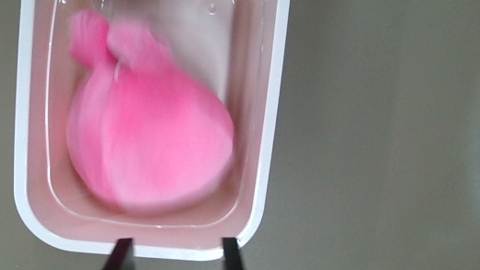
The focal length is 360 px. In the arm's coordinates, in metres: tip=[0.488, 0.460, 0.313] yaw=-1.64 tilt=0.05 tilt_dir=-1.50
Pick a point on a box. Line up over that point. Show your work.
Box: at (276, 68)
Where the gripper would land: (179, 146)
Offset right in the picture: about 0.094 m
Offset up in the picture: about 0.093 m
Picture right, in the arm's axes = (cos(yaw), sin(yaw)) = (cos(-1.64), sin(-1.64)) = (-0.069, -0.998)
Picture up, in the arm's axes = (-sin(yaw), cos(yaw)) = (0.998, -0.069)
Move = offset right * picture right + offset up * picture up = 0.094 * (-0.069, -0.998) + 0.093 * (0.998, -0.069) = (0.086, -0.100) m
New position = tip + move = (0.488, 0.460) + (0.086, -0.100) = (0.574, 0.360) m
Distance to move = sqrt(0.086^2 + (-0.100)^2) = 0.132 m
Lined up already (within 0.02 m)? 0.132 >= 0.02, so no
